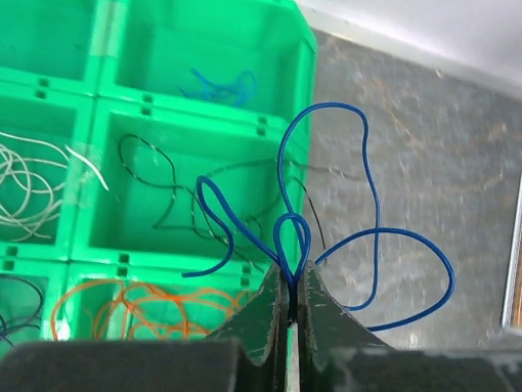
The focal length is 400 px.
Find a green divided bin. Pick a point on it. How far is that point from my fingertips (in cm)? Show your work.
Where the fingertips would meet: at (293, 272), depth ≈ 14.9 cm
Green divided bin: at (53, 117), depth ≈ 30.5 cm
Forward = object depth − fingertip depth = 30.5 − 14.9 = 15.6 cm
Right of the fingertips ≈ -18.7 cm
Down from the fingertips ≈ -9.8 cm
Distance = √(forward² + right² + down²) = √(15.6² + (-18.7)² + (-9.8)²) = 26.3 cm
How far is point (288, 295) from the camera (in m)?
0.124
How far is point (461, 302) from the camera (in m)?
0.456
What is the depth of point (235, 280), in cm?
30.5
